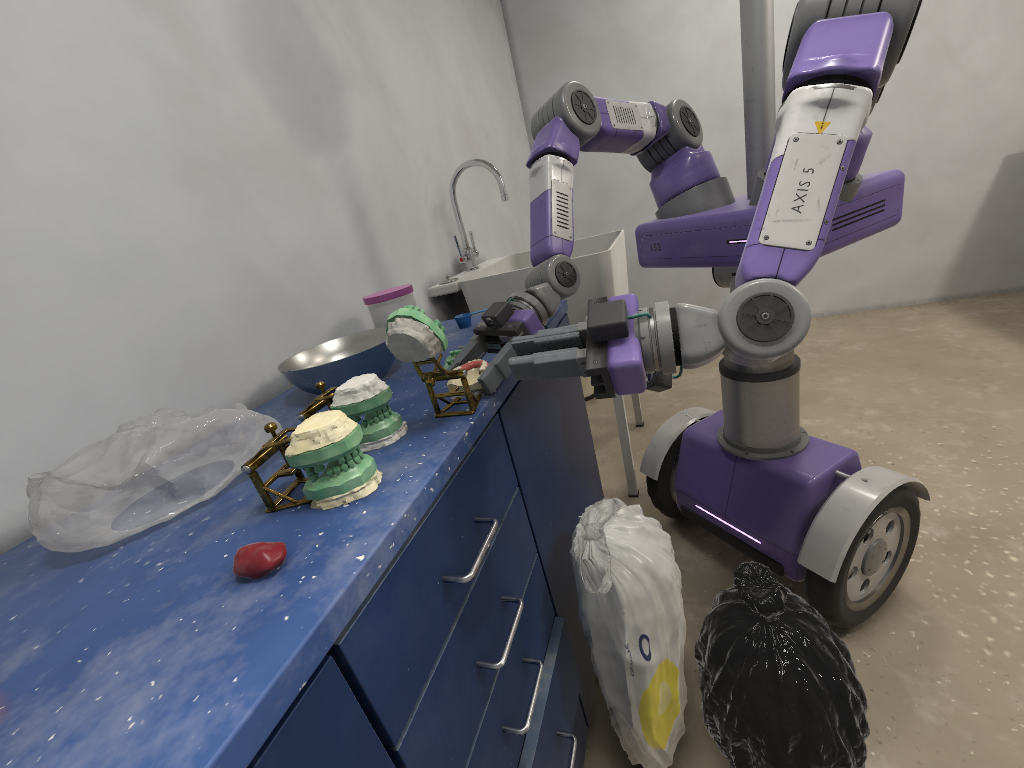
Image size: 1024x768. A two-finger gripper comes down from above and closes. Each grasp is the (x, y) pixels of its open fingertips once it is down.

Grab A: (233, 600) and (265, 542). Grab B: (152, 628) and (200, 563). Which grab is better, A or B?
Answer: A

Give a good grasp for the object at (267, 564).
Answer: [[221, 570], [311, 553]]

